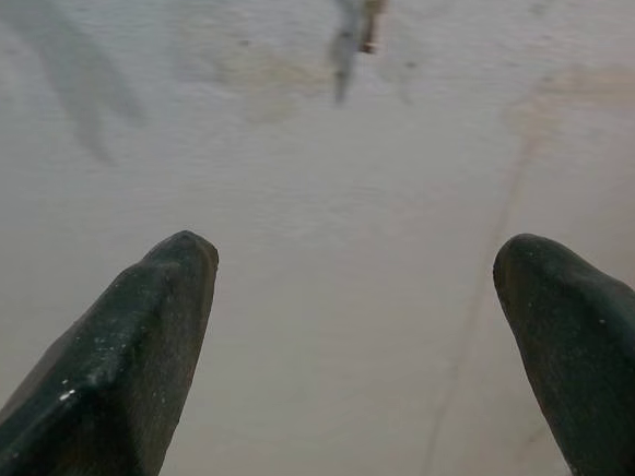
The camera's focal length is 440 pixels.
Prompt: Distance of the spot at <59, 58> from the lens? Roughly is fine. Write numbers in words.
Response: twenty-six centimetres

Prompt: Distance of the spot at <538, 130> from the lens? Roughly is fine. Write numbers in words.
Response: thirty-five centimetres

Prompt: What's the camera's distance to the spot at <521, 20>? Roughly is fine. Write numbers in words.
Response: twenty-nine centimetres

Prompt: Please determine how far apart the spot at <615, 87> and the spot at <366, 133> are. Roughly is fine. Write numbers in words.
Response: twenty centimetres

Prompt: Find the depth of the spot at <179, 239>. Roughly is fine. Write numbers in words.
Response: nine centimetres

